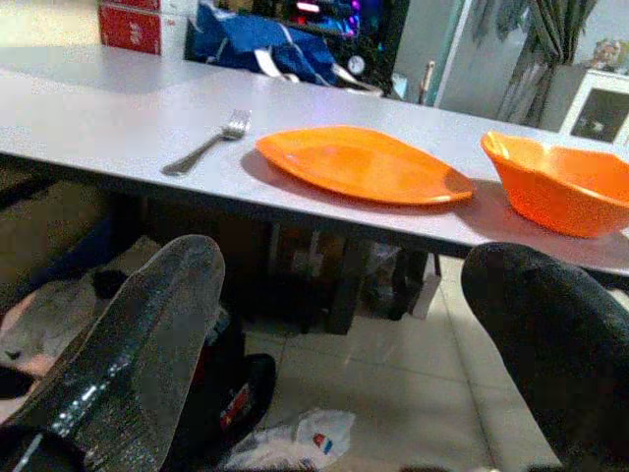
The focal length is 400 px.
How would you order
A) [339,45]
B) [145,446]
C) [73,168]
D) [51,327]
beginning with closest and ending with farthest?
[145,446] < [73,168] < [51,327] < [339,45]

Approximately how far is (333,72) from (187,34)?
1.302ft

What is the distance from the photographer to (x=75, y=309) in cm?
77.4

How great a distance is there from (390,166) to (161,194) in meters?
0.252

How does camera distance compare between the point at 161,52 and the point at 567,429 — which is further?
the point at 161,52

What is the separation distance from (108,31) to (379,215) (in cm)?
94.1

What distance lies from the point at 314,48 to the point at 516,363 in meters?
1.097

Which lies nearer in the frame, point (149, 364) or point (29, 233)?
point (149, 364)

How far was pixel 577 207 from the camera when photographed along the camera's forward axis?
0.330m

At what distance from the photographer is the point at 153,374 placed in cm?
6.4

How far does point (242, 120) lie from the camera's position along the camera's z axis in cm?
48.5

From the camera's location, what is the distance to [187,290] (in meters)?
0.077

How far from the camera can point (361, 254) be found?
3.516 feet

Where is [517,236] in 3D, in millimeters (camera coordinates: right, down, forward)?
(175, 2, 342)

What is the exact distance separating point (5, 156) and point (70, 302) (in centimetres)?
53.6

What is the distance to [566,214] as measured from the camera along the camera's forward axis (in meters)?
0.344

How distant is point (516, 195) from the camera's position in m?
0.378

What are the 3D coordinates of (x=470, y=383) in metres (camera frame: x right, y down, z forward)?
(0.439, 0.418, 1.116)

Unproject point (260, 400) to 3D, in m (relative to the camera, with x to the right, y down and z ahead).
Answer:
(-0.117, 0.363, 0.868)

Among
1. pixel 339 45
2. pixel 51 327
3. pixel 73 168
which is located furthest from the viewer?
pixel 339 45

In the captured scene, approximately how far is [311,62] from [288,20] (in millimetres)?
455

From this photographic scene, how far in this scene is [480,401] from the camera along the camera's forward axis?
1.066 m

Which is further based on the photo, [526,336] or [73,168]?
[73,168]
